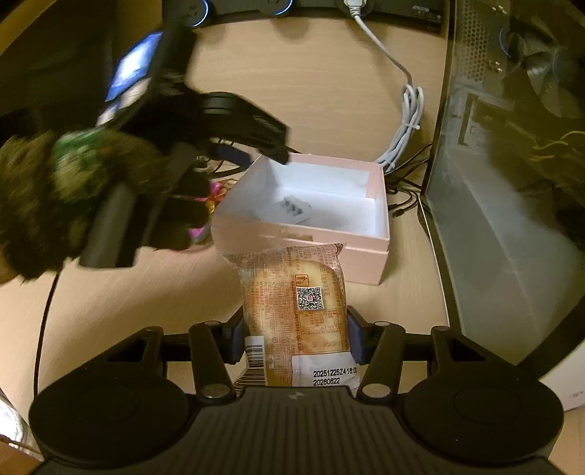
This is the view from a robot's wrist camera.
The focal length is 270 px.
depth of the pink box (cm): 27.6
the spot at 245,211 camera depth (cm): 36.7
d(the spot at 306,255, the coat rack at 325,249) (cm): not found
